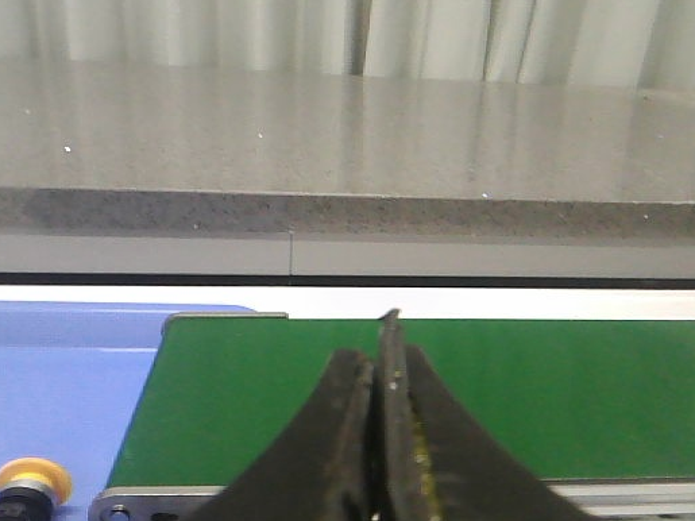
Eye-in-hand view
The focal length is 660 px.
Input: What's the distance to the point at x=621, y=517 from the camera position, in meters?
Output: The camera is 0.336 m from the point at x=621, y=517.
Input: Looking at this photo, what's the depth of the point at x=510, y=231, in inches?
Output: Close to 23.8 in.
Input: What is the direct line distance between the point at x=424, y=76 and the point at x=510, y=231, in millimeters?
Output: About 616 mm apart.
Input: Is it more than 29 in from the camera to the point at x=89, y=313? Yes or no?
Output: no
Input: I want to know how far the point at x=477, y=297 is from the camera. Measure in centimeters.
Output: Roughly 61.7 cm from the viewpoint.
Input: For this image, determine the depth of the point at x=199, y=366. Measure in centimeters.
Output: Somewhere near 39.9 cm.
